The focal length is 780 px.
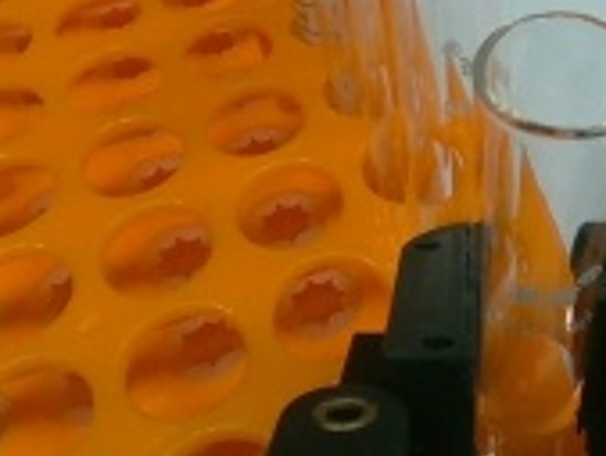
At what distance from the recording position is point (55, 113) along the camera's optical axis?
0.518 ft

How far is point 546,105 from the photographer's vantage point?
80 mm

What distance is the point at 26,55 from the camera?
17.0 cm

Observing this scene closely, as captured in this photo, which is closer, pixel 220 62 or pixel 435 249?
pixel 435 249

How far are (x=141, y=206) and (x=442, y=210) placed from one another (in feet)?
0.176

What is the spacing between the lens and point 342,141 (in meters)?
0.141

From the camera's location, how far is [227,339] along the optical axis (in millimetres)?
124

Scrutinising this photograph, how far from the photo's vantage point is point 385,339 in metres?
0.079

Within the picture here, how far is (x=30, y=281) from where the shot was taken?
0.138 meters

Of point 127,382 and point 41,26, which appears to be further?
point 41,26

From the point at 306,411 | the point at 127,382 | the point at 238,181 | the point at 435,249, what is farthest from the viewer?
the point at 238,181

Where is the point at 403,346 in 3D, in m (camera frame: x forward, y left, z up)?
(0.077, -0.010, -0.012)

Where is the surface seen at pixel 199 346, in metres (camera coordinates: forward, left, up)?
(0.125, 0.015, -0.018)

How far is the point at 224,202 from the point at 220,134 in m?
0.018

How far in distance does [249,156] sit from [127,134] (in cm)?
2.3

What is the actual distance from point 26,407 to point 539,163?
0.279 feet

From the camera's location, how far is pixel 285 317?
123 mm

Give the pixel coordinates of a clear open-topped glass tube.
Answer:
[564, 105]
